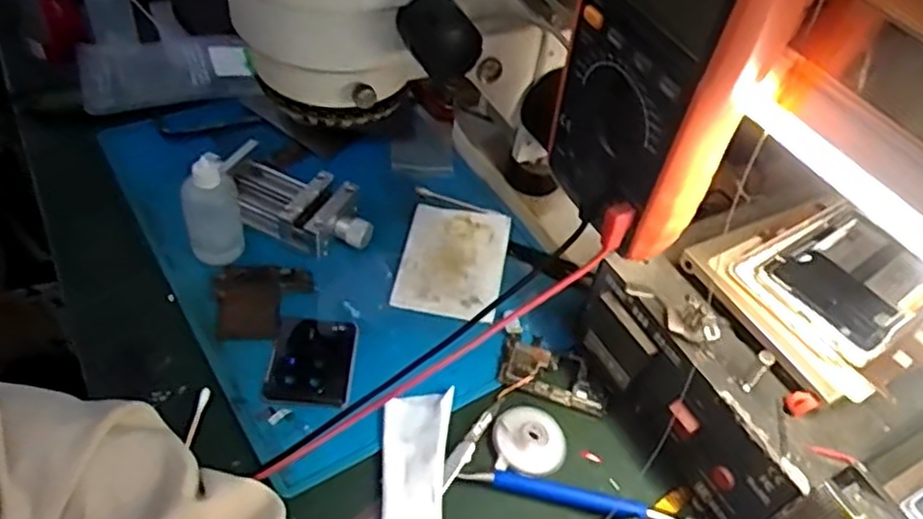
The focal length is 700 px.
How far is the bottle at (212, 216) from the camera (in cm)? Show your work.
Endpoints: (201, 154), (220, 266)
Physical size ≈ 7.6 cm
Apparent size = √((220 − 201)² + (266 − 154)²) = 114 px
Distance from the camera = focal length × physical size ÷ apparent size = 700 × 7.6 ÷ 114 = 46.7 cm
